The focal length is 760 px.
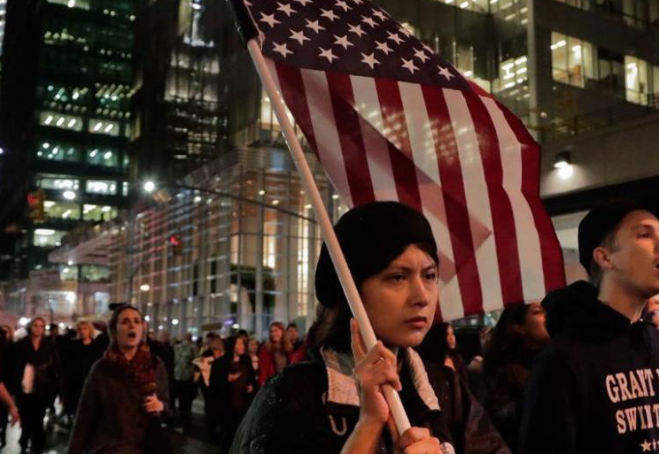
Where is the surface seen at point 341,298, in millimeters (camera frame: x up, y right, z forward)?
(-195, 33, 2061)

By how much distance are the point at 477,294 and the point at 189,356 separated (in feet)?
49.7

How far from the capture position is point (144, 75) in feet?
173

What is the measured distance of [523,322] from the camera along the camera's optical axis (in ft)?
19.4

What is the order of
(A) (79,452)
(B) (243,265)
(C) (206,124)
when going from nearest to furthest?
(A) (79,452) → (B) (243,265) → (C) (206,124)

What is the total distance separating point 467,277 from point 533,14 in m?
33.1

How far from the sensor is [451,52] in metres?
35.5

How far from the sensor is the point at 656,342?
3084 millimetres

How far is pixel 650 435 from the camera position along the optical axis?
279 cm

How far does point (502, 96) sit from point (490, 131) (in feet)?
109

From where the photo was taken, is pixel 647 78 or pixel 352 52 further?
pixel 647 78

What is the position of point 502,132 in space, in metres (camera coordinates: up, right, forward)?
(0.40, 0.74, 3.22)

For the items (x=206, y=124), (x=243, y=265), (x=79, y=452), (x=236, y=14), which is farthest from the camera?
(x=206, y=124)

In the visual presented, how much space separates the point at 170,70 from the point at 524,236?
4612cm

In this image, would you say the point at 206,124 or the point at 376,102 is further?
the point at 206,124

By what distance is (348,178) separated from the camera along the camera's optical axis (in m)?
2.87

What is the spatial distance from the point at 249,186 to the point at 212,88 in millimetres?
10528

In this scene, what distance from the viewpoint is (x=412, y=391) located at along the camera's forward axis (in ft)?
6.46

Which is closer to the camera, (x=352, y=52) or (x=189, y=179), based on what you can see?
(x=352, y=52)

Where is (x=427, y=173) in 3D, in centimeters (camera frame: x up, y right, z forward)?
(21, 39, 305)

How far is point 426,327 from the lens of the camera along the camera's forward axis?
1.97 meters

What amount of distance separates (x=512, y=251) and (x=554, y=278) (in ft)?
0.67

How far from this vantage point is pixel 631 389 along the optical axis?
9.33ft
